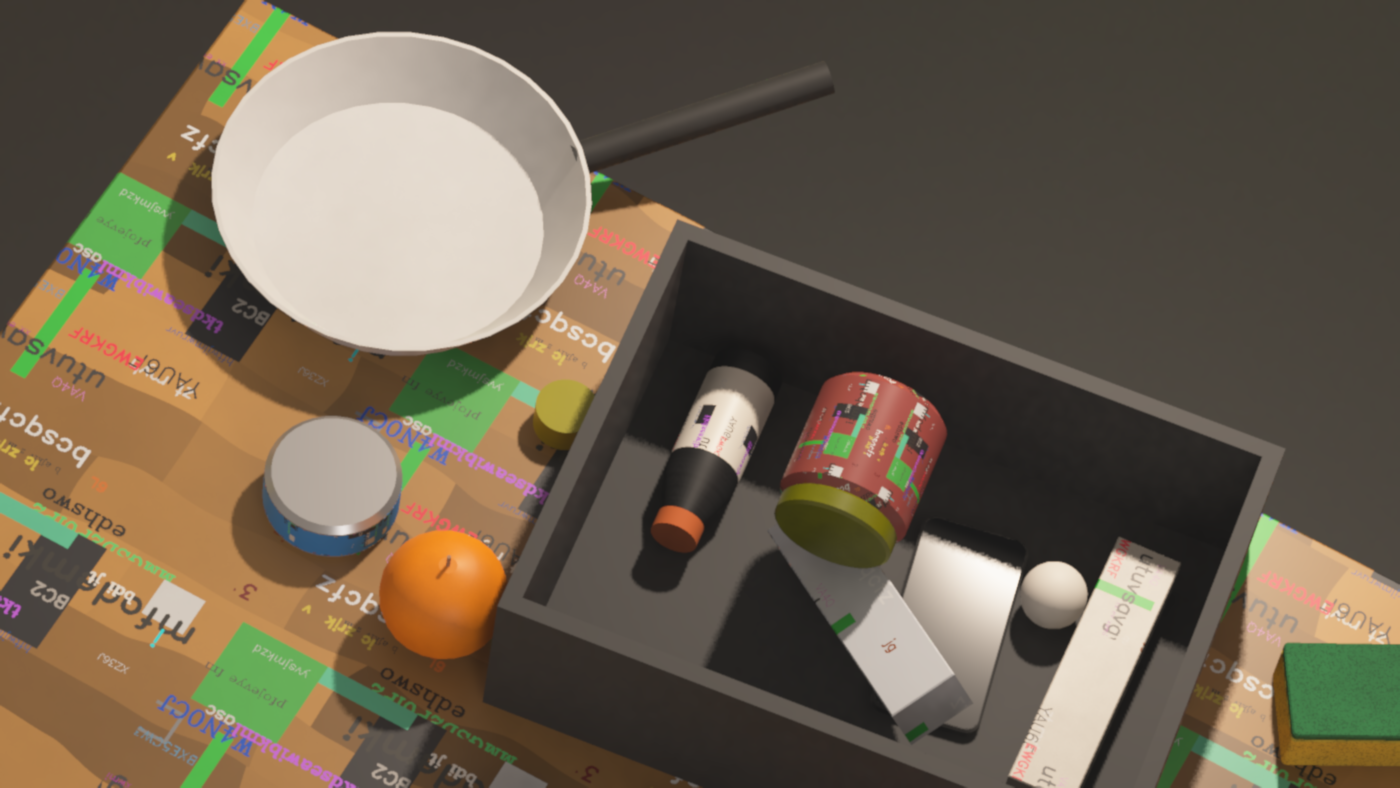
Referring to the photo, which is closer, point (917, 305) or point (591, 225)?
point (591, 225)

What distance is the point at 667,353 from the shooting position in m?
3.82

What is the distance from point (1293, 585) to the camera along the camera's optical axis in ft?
12.40

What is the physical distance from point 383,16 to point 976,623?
4.180 ft

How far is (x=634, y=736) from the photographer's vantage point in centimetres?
364.3

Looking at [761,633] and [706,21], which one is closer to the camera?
[761,633]

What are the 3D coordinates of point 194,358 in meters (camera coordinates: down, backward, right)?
(-0.022, -3.783, -0.317)

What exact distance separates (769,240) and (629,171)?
0.13 metres

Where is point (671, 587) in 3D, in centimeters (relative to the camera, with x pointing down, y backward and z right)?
(12.0, -373.0, -1.8)

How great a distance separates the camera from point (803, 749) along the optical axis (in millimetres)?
3580

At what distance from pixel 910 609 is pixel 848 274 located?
1059 millimetres

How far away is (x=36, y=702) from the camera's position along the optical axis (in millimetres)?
3646

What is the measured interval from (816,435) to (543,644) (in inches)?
8.34

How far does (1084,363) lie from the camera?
474.4 cm

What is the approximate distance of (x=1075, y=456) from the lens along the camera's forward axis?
3.76 metres

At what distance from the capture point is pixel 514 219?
12.653ft

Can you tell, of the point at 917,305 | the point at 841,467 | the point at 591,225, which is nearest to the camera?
the point at 841,467

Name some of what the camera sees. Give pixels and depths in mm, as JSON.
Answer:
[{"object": "cap", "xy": [561, 412], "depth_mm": 3765}, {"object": "bottle", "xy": [714, 445], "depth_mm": 3733}]
